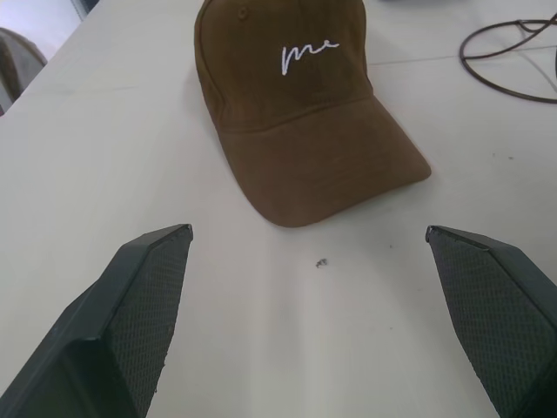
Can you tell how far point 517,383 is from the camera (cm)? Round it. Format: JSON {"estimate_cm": 7}
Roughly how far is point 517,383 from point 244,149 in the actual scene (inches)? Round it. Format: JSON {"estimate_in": 10}
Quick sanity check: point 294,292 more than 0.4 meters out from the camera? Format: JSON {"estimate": false}
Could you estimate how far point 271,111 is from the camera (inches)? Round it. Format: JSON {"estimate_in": 12}
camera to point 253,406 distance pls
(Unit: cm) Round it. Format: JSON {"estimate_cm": 18}
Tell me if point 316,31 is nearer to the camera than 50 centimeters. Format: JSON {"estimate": true}
